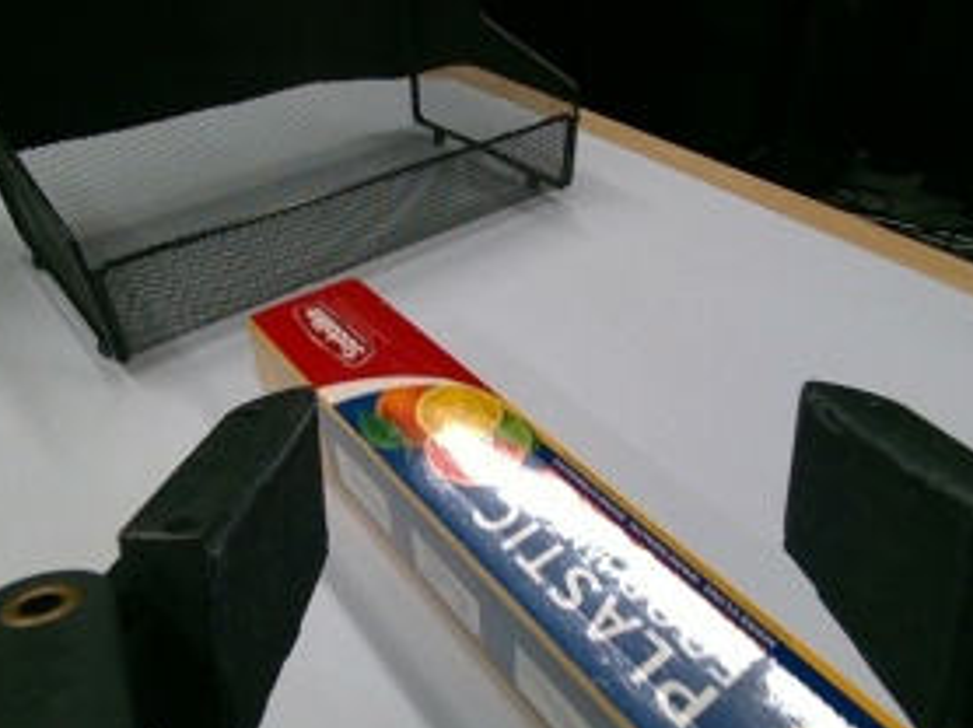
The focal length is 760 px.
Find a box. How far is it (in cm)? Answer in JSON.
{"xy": [698, 708], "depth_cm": 17.8}
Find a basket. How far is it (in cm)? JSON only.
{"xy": [250, 120], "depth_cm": 62.2}
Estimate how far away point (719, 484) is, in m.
0.314
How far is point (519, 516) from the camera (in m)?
0.224
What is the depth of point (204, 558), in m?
0.065
